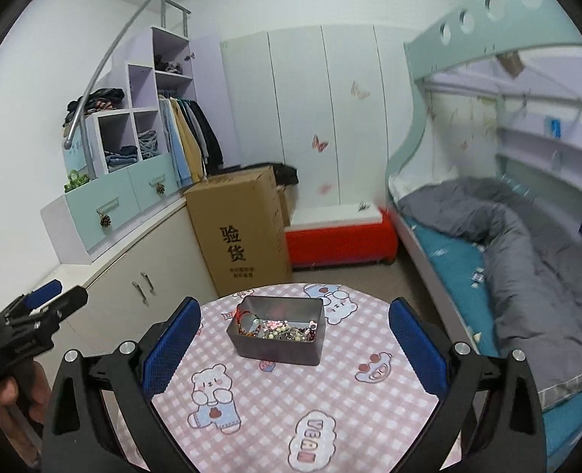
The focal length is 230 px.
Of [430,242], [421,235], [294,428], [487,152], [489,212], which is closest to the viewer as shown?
[294,428]

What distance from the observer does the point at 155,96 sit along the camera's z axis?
1012 millimetres

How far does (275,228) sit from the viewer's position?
4.177ft

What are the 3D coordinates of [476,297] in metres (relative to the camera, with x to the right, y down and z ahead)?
(0.706, 0.237, 0.663)

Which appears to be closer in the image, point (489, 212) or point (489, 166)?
point (489, 212)

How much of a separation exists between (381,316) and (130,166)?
3.770ft

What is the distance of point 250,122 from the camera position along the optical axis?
1.594 m

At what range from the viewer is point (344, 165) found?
1.677 meters

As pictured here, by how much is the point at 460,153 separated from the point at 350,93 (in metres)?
1.019

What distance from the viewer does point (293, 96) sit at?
1.476m

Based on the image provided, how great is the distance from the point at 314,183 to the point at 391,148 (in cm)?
66.8

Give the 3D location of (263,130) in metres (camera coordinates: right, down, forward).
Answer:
(-0.208, -0.791, 1.617)

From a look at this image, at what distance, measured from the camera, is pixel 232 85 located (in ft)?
4.797

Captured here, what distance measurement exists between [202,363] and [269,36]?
1.930 m

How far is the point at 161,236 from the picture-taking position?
99.4 cm

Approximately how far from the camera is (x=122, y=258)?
738 millimetres

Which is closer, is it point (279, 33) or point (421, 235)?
point (421, 235)

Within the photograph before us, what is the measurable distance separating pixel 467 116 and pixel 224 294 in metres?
2.294

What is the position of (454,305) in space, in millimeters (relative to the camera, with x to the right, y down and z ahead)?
(618, 264, 698)

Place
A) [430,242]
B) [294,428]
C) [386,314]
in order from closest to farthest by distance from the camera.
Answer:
[294,428]
[386,314]
[430,242]

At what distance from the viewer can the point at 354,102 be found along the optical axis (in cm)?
144.3

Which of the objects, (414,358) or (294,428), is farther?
(294,428)

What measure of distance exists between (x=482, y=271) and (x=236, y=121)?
6.001 ft
